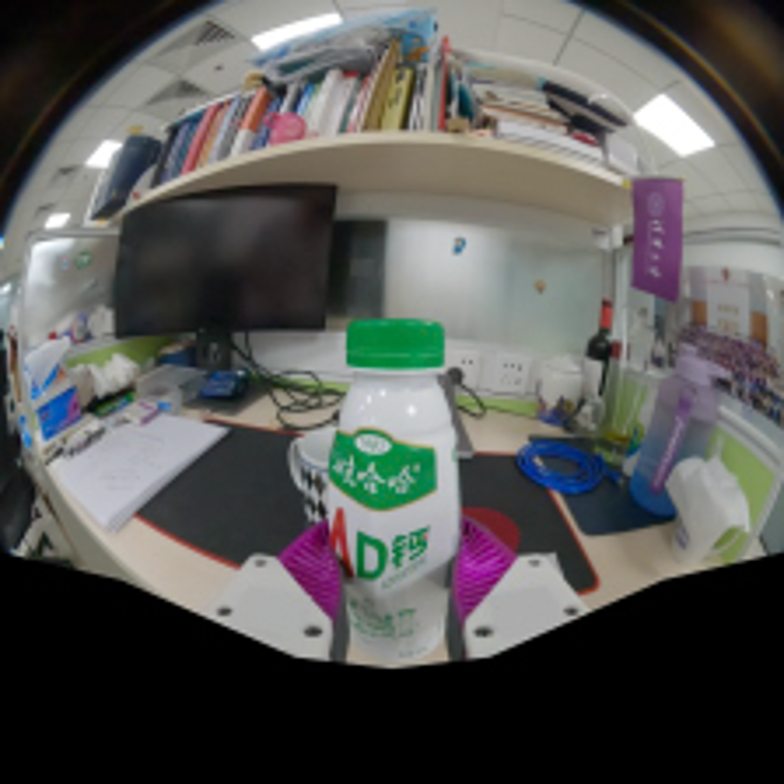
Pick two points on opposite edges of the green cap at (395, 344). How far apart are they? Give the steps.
Physical span ≈ 1.6 cm
Opposite edges: (395, 320), (395, 369)
Span in pixels = 369 - 320 = 49 px
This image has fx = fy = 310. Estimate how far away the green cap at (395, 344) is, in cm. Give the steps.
Distance from the camera = focal length · physical span / span in pixels = 310 · 1.6 / 49 = 10.1 cm
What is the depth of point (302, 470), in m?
0.260
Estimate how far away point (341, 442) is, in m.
0.102
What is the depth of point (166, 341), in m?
0.674
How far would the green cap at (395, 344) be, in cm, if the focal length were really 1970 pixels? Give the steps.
Distance from the camera = focal length · physical span / span in pixels = 1970 · 1.6 / 49 = 64.3 cm
